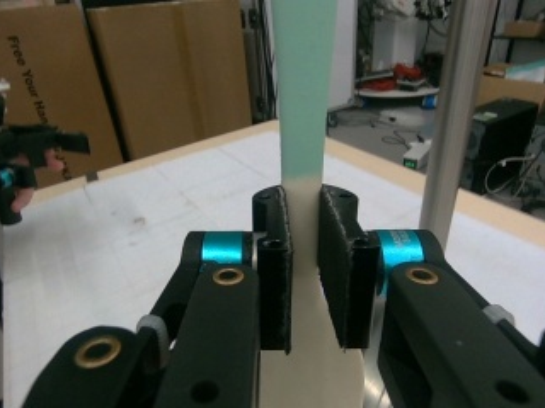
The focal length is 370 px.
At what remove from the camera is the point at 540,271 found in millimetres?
369

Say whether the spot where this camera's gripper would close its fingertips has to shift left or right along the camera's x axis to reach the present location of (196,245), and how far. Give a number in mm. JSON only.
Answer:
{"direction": "left", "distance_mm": 23}

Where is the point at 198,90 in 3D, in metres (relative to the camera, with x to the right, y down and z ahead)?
(-0.398, -0.608, 1.974)

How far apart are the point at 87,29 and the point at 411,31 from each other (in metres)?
2.285

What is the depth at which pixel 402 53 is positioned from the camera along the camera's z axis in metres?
2.871

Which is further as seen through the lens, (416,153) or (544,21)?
(544,21)

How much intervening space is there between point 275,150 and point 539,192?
140.1 cm

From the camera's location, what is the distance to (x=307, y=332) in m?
0.101

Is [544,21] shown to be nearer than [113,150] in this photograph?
No

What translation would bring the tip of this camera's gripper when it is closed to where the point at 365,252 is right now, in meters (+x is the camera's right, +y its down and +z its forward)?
(0.012, 0.003, -0.040)

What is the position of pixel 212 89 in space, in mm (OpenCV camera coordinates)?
(-331, -627, 2011)

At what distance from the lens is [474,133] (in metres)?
1.559

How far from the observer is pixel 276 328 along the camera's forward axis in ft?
0.249

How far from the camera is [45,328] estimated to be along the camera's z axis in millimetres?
353

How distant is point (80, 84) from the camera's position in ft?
5.678

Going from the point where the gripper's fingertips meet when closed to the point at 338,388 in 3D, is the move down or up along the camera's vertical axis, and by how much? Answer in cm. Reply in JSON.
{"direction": "down", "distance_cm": 4.3}

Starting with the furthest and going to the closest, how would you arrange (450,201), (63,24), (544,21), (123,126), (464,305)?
(544,21) > (123,126) > (63,24) > (450,201) > (464,305)

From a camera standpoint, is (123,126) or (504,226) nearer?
(504,226)

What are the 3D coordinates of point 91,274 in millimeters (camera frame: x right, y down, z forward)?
(-209, 81, 419)

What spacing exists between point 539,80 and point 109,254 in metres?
2.646

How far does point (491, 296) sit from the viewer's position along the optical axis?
0.345 metres

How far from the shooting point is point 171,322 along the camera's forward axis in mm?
66

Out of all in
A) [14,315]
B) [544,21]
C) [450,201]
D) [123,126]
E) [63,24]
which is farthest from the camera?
[544,21]

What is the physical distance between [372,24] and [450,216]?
2.940 metres

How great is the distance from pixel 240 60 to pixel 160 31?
0.451 metres

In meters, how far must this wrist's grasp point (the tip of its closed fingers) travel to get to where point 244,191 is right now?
0.457

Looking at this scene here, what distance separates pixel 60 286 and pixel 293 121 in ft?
1.352
